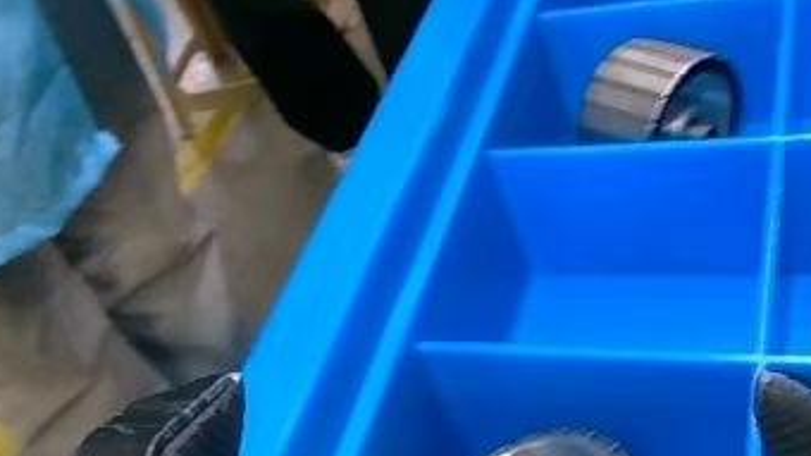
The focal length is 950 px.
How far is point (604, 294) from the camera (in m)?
0.186
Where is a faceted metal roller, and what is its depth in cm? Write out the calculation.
Pixel: (654, 89)
Edges: (590, 87), (738, 97)
Size in pixels = sqrt((738 - 590)**2 + (97 - 87)**2) = 148 px
True size ~ 2.9 cm
Distance = focal length * true size / size in pixels = 950 * 2.9 / 148 = 18.6 cm
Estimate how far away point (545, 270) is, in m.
0.194
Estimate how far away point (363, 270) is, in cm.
14.5
